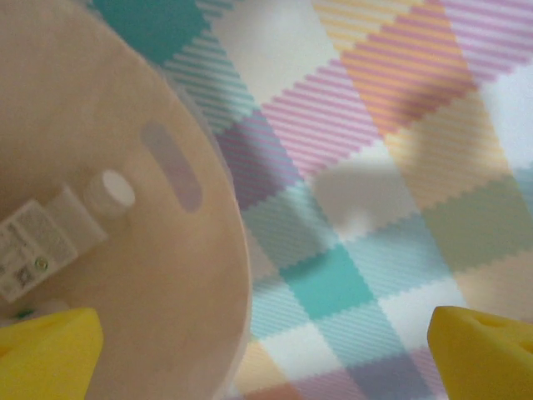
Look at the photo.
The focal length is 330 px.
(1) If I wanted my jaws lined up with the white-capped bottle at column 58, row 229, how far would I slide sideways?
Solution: Centering the tool tip on the white-capped bottle at column 58, row 229 calls for a sideways translation of 17.6cm to the left.
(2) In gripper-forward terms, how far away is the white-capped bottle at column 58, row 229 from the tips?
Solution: The approach depth from the fingertips to the white-capped bottle at column 58, row 229 is about 17.3cm.
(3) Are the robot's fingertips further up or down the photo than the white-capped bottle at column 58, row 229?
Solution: In the photo, the robot's fingertips appear further down.
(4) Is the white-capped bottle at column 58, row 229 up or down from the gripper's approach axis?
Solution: For pointing at the white-capped bottle at column 58, row 229, the required vertical shift in the gripper frame is down.
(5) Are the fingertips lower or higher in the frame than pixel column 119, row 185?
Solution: The fingertips are lower in the frame.
